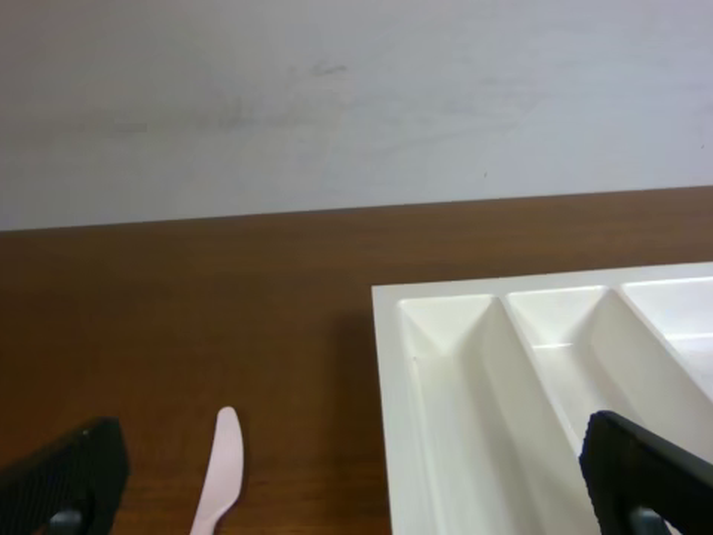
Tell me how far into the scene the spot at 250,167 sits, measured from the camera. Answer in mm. 595 millimeters
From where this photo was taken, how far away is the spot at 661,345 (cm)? 28.8 centimeters
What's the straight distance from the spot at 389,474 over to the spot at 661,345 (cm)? 18.8 centimeters
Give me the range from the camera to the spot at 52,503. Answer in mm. 74 millimeters
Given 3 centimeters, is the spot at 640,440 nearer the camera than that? No
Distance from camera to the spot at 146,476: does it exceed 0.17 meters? Yes
